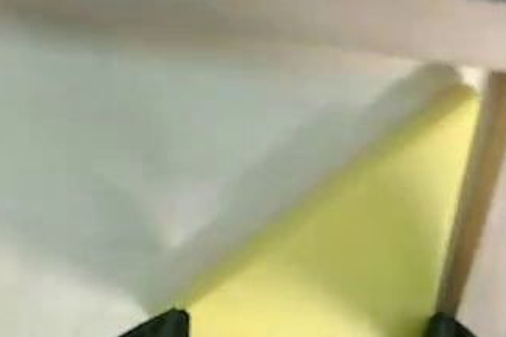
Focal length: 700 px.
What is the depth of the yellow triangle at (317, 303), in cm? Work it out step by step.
Actual size: about 3.7 cm
Opposite edges: (208, 279), (423, 327)
Size in pixels = sqrt((423 - 208)^2 + (327 - 279)^2) = 220 px
Depth = focal length * actual size / size in pixels = 700 * 3.7 / 220 = 11.8 cm
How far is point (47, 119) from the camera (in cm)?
11.7
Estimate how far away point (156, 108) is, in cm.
11.5
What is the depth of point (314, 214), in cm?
11.3
